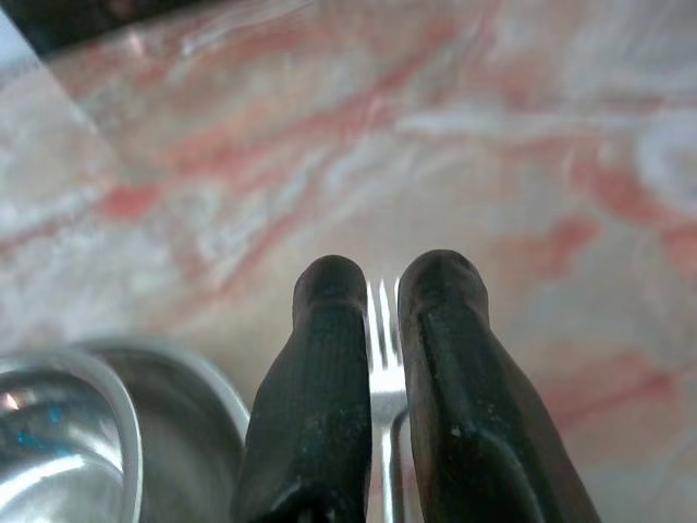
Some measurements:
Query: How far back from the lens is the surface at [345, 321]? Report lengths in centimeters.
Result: That's 7.4 cm.
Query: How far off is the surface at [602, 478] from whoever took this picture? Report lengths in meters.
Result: Close to 0.131 m.
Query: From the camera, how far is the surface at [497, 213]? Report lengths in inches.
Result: Roughly 8.5 in from the viewpoint.
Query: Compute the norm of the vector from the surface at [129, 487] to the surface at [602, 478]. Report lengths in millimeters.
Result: Looks like 134 mm.
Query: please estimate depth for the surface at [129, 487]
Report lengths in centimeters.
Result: Its depth is about 11.0 cm.
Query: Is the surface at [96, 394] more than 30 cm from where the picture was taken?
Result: nope
